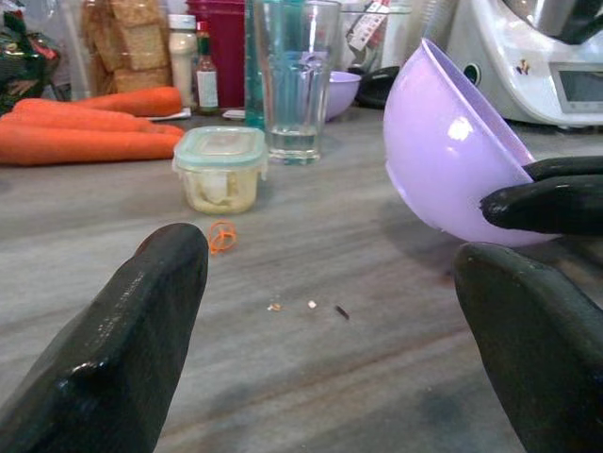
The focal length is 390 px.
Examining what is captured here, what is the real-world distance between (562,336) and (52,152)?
0.41 metres

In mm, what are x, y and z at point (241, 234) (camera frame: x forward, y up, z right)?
(263, -6, -44)

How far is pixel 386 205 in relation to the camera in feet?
1.03

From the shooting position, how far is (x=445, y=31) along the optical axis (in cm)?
69.7

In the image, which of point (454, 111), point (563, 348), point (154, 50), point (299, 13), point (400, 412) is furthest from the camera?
point (154, 50)

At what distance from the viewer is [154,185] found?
1.090 ft

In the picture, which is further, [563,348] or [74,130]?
[74,130]

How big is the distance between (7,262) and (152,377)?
0.694ft

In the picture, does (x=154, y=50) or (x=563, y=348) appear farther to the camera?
(x=154, y=50)

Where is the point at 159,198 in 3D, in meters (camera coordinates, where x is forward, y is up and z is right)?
(0.309, 0.022, -0.119)

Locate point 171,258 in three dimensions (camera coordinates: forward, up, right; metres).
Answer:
(0.079, -0.007, -0.028)

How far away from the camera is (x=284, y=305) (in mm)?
197

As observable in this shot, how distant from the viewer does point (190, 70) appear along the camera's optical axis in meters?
0.55

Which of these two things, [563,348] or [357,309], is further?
[357,309]

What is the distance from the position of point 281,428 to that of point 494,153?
0.14m

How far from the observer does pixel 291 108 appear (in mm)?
382

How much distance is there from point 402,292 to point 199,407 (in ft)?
0.39

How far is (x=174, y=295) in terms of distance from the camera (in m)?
0.08

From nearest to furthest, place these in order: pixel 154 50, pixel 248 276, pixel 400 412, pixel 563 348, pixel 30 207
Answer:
1. pixel 563 348
2. pixel 400 412
3. pixel 248 276
4. pixel 30 207
5. pixel 154 50

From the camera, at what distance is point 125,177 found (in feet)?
1.13

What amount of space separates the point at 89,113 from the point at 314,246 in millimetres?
310

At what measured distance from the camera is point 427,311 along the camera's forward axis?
7.75 inches

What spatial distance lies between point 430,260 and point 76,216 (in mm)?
250
